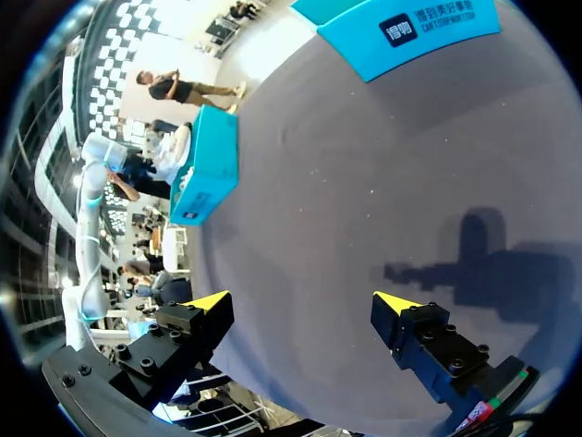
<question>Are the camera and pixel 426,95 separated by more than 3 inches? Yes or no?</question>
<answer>Yes</answer>
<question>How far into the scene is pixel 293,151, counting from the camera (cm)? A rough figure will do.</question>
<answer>Approx. 38 centimeters</answer>
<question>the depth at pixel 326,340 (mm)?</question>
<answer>Approx. 279 millimeters</answer>
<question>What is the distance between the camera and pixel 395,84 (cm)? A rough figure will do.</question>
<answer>Approx. 23 centimeters</answer>
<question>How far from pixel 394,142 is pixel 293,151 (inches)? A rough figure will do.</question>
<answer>Approx. 8 inches</answer>
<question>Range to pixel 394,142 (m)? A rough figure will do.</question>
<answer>Approx. 0.23 meters</answer>
